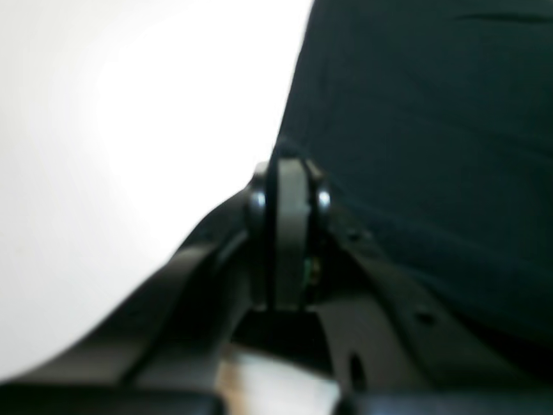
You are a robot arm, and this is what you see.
The distance between the camera and the spot at pixel (333, 107) comes out to 0.269m.
The actual distance between the spot at pixel (203, 71) and the spot at pixel (287, 221) is close to 0.214m.
Judging by eye, the spot at pixel (315, 41) is 0.292m from the camera.
Comparing the spot at pixel (382, 360) and the spot at pixel (289, 204), the smaller distance from the camera belongs to the spot at pixel (382, 360).
Seen from the camera, of the spot at pixel (448, 243) and the spot at pixel (287, 221) the further one is the spot at pixel (448, 243).
